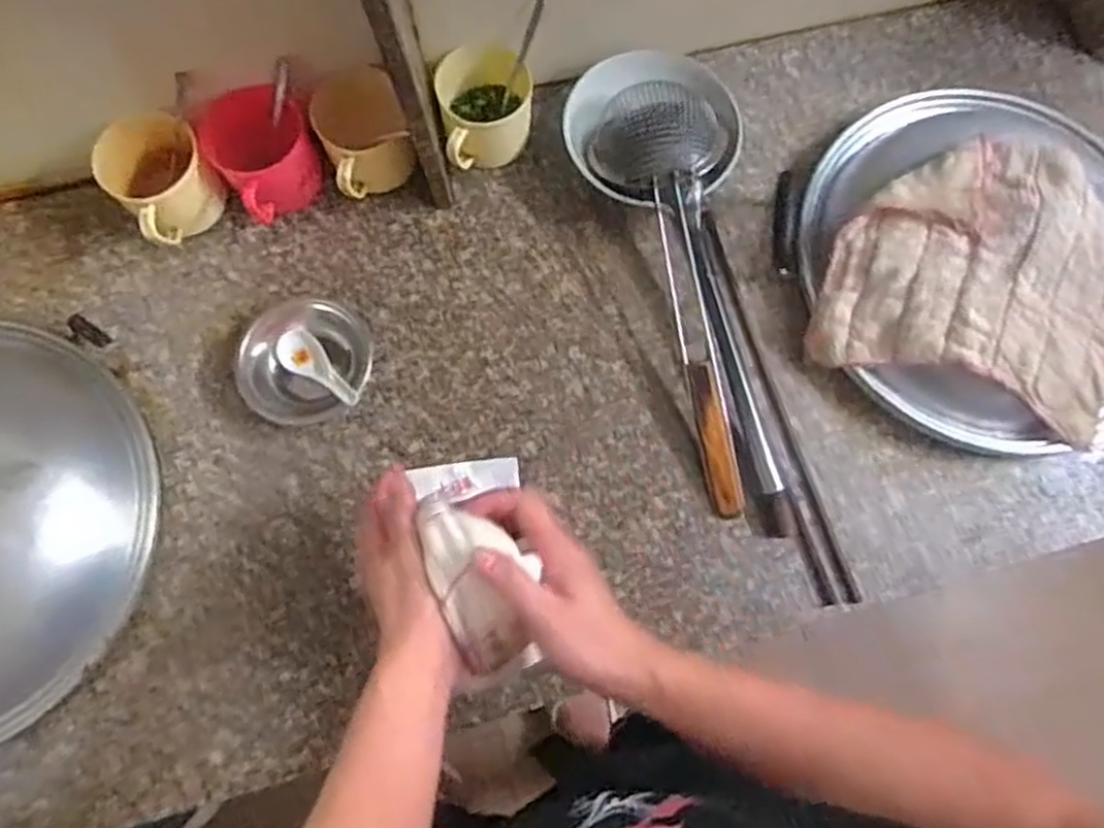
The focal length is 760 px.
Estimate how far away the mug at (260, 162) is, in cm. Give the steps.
Edge pixels: (235, 88), (288, 215)
Physical span ≈ 14.0 cm
Span in the image = √((288 - 235)² + (215 - 88)²) = 138 px
Depth = focal length × physical span / span in the image = 760 × 14.0 / 138 = 77.1 cm
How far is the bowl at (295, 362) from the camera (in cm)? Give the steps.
Edge pixels: (233, 362), (372, 362)
Physical span ≈ 13.5 cm
Span in the image = 372 - 233 = 139 px
Depth = focal length × physical span / span in the image = 760 × 13.5 / 139 = 73.8 cm
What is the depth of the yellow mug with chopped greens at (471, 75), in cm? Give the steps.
Edge pixels: (482, 44), (482, 170)
Physical span ≈ 13.4 cm
Span in the image = 170 - 44 = 126 px
Depth = focal length × physical span / span in the image = 760 × 13.4 / 126 = 80.8 cm
